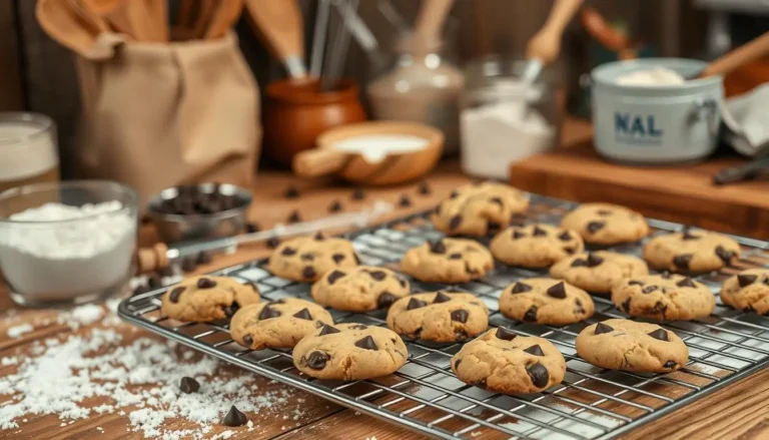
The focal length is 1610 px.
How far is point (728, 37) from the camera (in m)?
1.609
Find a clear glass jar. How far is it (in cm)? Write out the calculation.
Location: (505, 116)
Edges: (489, 177), (521, 60)
Span in pixels = √((521 - 489)² + (177 - 60)²) = 121 px
Real span ≈ 10.6 cm
Distance from the camera = focal length · real span / span in pixels = 1610 · 10.6 / 121 = 141.0 cm
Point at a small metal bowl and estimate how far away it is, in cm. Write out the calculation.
Location: (200, 221)
Edges: (152, 222), (247, 208)
Span in pixels = √((247 - 152)² + (222 - 208)²) = 96 px
Real span ≈ 7.4 cm
Distance from the camera = focal length · real span / span in pixels = 1610 · 7.4 / 96 = 124.1 cm
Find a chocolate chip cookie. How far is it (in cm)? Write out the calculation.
Location: (349, 352)
Edges: (293, 355), (407, 351)
Span in pixels = √((407 - 293)² + (355 - 351)²) = 114 px
Real span ≈ 7.0 cm
Distance from the camera = focal length · real span / span in pixels = 1610 · 7.0 / 114 = 98.9 cm
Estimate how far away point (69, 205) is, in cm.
121.8
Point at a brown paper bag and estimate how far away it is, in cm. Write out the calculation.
Location: (168, 115)
Edges: (82, 121), (258, 109)
Span in pixels = √((258 - 82)² + (121 - 109)²) = 176 px
Real span ≈ 14.3 cm
Distance from the camera = focal length · real span / span in pixels = 1610 · 14.3 / 176 = 130.8 cm
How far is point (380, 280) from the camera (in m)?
1.098
